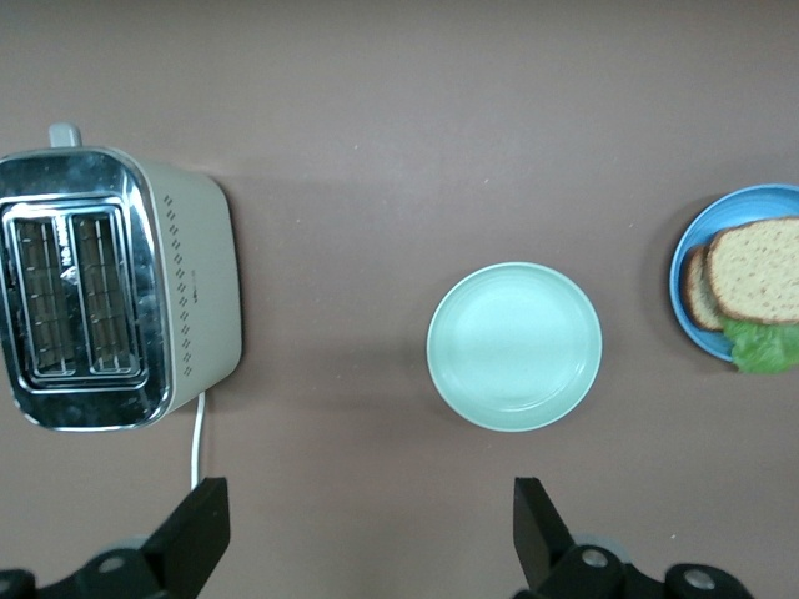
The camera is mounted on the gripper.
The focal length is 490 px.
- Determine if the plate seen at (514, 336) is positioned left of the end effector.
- Nope
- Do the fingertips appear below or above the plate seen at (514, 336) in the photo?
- The fingertips appear below the plate seen at (514, 336) in the photo.
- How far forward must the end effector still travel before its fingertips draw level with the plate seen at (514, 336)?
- About 0.409 m along the axis.
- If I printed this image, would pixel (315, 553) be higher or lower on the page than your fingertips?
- In the image, pixel (315, 553) appears lower than the fingertips.
